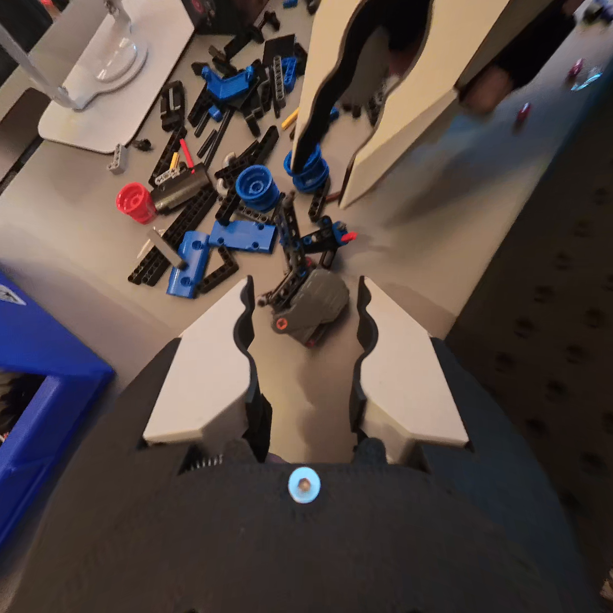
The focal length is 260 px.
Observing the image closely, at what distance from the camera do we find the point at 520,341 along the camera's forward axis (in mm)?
135

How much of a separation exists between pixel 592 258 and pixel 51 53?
0.659 m

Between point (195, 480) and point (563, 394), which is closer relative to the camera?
point (195, 480)

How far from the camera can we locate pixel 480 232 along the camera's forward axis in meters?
0.172

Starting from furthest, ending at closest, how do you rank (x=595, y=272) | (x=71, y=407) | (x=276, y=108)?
(x=276, y=108), (x=71, y=407), (x=595, y=272)

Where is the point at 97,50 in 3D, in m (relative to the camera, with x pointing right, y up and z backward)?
(-0.270, 0.329, -0.331)

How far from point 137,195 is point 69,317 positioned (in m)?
0.131

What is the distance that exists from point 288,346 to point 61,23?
60.4 centimetres

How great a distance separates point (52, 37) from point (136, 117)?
0.939 ft

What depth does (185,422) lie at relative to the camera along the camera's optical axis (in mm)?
64

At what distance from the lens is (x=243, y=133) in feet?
0.802

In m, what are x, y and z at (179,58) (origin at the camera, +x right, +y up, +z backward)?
(-0.145, 0.284, -0.295)

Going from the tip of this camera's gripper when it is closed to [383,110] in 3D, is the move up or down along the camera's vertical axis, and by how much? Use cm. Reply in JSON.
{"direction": "up", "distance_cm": 7.1}

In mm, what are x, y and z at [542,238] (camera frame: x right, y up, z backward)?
(133, 38, -145)

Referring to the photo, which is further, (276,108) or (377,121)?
(276,108)

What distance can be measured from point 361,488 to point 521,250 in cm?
16.5

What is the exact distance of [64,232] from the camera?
10.64 inches

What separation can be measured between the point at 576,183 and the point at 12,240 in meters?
0.503

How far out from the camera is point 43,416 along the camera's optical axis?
0.161 m

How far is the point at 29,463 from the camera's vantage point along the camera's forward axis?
16.5 centimetres

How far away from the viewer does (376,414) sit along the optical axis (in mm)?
67

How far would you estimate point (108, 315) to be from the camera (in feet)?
0.756

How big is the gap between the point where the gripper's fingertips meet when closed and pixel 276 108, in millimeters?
191

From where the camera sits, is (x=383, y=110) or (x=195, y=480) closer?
(x=195, y=480)

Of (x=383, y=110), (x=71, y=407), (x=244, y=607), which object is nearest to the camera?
(x=244, y=607)

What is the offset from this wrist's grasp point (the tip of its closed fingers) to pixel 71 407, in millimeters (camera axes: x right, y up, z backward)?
(-159, -84, -22)

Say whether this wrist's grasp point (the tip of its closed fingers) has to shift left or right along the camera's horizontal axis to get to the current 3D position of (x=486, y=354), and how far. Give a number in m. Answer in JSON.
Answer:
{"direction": "right", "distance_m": 0.096}
